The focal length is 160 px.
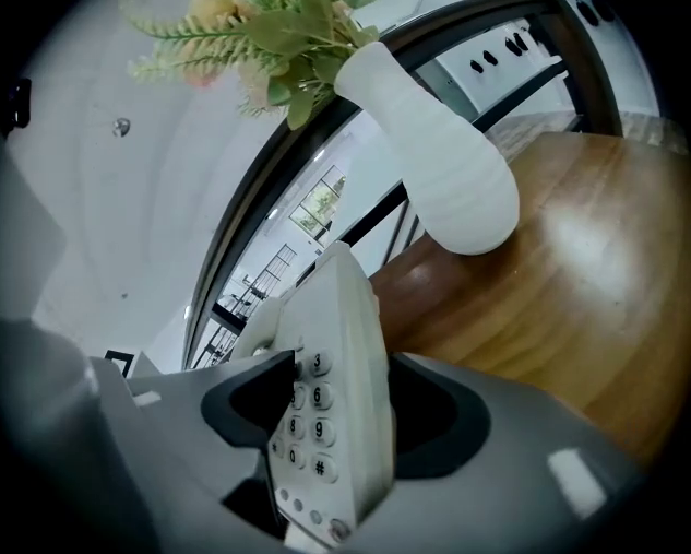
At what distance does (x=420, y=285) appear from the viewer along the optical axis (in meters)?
0.19

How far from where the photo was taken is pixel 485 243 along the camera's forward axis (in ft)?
0.40

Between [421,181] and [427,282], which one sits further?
[427,282]

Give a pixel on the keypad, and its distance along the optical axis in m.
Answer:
[313,397], 0.078 m

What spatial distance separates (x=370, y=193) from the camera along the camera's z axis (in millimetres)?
1595

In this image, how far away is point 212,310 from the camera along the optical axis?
19.85 inches

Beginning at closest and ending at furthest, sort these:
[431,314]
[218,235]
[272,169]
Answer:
[431,314] < [272,169] < [218,235]

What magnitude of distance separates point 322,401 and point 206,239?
1.531 feet

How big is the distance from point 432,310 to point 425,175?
0.431 ft

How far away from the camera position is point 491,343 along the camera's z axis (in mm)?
97

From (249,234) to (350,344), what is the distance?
1.194 ft

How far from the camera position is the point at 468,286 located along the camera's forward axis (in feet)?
0.47

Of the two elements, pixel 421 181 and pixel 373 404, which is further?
pixel 421 181

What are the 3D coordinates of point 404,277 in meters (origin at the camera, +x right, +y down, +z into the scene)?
(0.084, 0.000, 0.230)

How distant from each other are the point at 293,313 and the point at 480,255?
7.62 inches

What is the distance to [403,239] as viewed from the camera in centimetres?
177.1

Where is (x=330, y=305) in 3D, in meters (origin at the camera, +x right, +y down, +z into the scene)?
(-0.009, 0.017, 0.099)

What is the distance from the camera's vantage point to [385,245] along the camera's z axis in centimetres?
182.6
